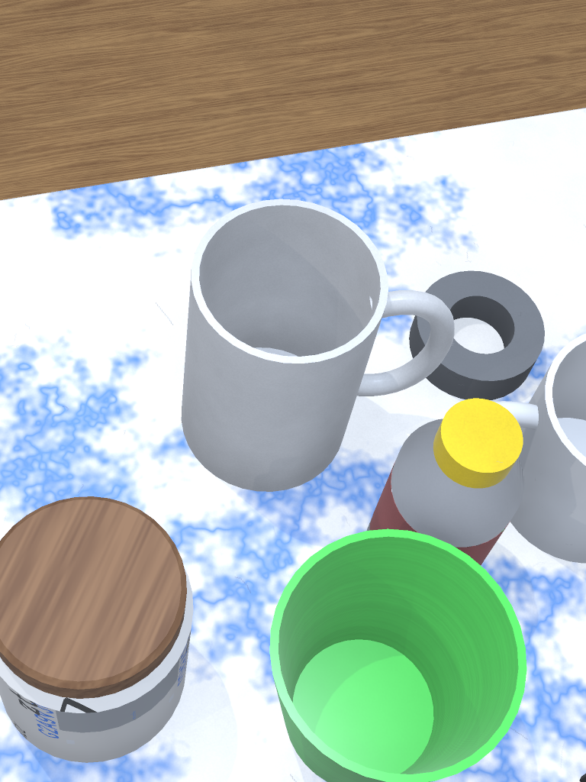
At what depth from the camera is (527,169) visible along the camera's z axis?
64.9 centimetres

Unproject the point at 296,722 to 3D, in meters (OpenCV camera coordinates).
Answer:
(0.001, 0.111, 0.411)

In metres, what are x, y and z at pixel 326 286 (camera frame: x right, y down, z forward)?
(0.014, -0.044, 0.517)

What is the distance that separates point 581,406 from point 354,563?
16.1 centimetres

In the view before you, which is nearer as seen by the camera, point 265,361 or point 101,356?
point 265,361

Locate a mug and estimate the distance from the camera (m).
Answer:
(293, 308), 0.541 m

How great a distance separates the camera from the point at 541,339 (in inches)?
22.58

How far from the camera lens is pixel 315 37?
175.4 centimetres

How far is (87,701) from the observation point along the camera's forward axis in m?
0.407

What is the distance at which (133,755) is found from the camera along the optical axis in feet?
1.571

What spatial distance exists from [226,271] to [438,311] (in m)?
0.088

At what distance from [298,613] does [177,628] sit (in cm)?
6.2

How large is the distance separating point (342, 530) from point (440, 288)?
0.420 ft

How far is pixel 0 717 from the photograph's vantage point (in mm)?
480

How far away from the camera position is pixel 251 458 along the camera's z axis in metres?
0.514

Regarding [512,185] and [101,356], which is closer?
[101,356]

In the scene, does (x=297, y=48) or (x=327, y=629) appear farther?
(x=297, y=48)

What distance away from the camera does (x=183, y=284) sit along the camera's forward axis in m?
0.589
